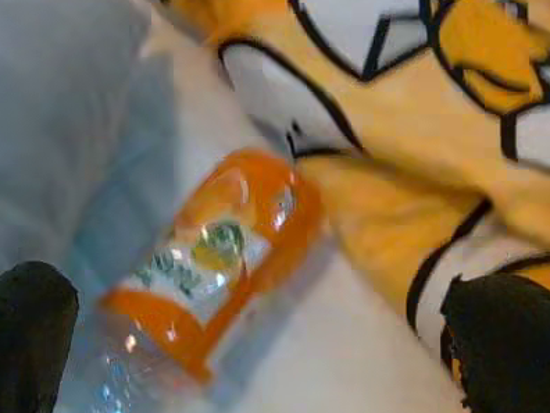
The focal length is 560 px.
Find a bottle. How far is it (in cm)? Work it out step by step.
Pixel: (132, 408)
Endpoints: (99, 304), (214, 371)
Apparent span = sqrt((214 - 99)^2 + (371 - 304)^2) = 133 px
True span ≈ 4.9 cm
Depth = focal length * true span / apparent span = 560 * 4.9 / 133 = 20.6 cm
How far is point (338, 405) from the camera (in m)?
0.22
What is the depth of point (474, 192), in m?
0.23
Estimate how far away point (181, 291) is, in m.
0.21
